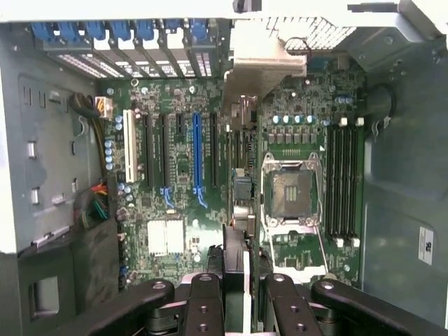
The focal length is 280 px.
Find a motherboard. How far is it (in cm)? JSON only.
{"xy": [194, 175], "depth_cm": 33.6}
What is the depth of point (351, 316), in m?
0.09
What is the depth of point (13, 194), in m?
0.20
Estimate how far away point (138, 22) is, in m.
0.21
